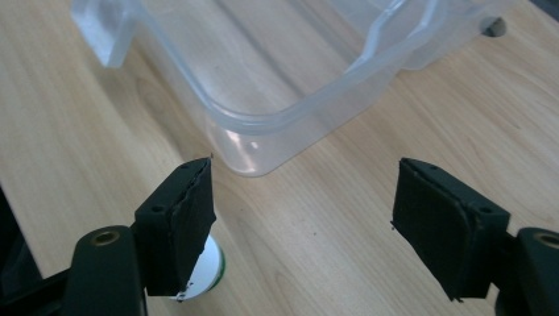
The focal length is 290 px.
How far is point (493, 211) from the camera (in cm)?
6.7
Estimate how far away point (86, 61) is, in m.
0.27
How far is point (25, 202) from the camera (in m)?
0.22
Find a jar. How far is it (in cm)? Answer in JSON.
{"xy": [205, 267], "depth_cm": 16.1}
